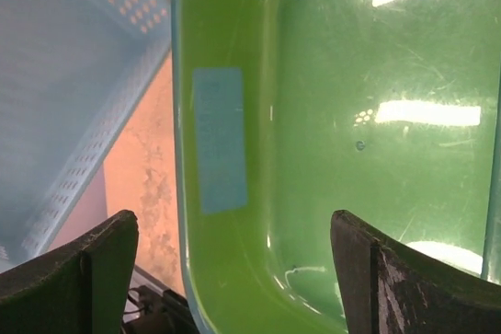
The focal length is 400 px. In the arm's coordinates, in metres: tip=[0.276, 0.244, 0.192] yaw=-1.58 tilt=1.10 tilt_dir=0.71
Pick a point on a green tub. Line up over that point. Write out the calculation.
Green tub: at (378, 73)
Where the gripper would land: (454, 173)
Offset right in the picture ≈ -0.058 m
Offset up in the picture ≈ 0.067 m
Picture right, in the arm's axes = (cos(yaw), sin(yaw)) = (cos(-1.58), sin(-1.58)) = (-0.009, -1.000)
Picture up, in the arm's axes = (-sin(yaw), cos(yaw)) = (1.000, -0.009)
Move = offset right × picture right + offset up × picture up = -0.058 × (-0.009, -1.000) + 0.067 × (1.000, -0.009) = (0.068, 0.057) m
Goal = tip + move = (0.276, 0.244) + (0.068, 0.057) = (0.344, 0.301) m
Length of the move = √(0.068² + 0.057²) = 0.089 m
Already lined up (within 0.02 m)? 0.089 ≥ 0.02, so no
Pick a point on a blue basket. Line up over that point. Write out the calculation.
Blue basket: at (5, 46)
Where the gripper would land: (454, 173)
Offset right in the picture ≈ -0.334 m
Offset up in the picture ≈ 0.104 m
Picture right, in the arm's axes = (cos(yaw), sin(yaw)) = (cos(-1.58), sin(-1.58)) = (-0.009, -1.000)
Picture up, in the arm's axes = (-sin(yaw), cos(yaw)) = (1.000, -0.009)
Move = offset right × picture right + offset up × picture up = -0.334 × (-0.009, -1.000) + 0.104 × (1.000, -0.009) = (0.107, 0.333) m
Goal = tip + move = (0.276, 0.244) + (0.107, 0.333) = (0.383, 0.577) m
Length of the move = √(0.107² + 0.333²) = 0.350 m
Already lined up (within 0.02 m)? 0.350 ≥ 0.02, so no
